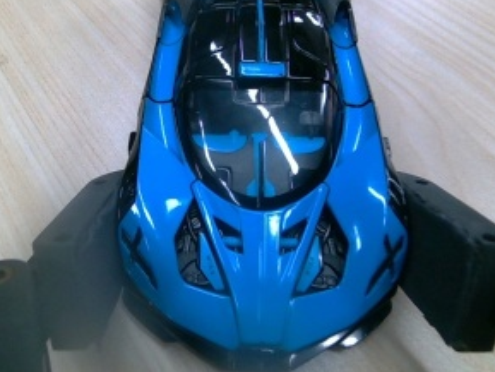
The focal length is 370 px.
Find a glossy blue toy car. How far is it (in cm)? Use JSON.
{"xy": [261, 234], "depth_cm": 7.3}
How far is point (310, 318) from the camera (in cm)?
7.0
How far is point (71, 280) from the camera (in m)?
0.063
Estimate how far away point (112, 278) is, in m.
0.078
